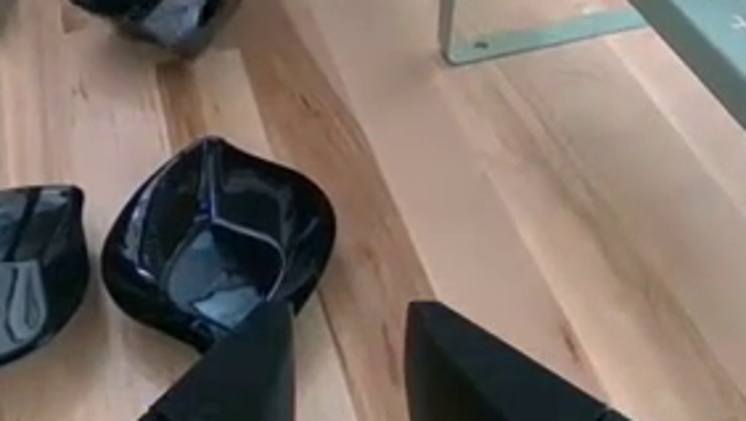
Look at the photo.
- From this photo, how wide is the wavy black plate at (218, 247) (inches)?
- approx. 3.2 inches
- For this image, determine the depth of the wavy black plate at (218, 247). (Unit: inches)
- approx. 13.2 inches
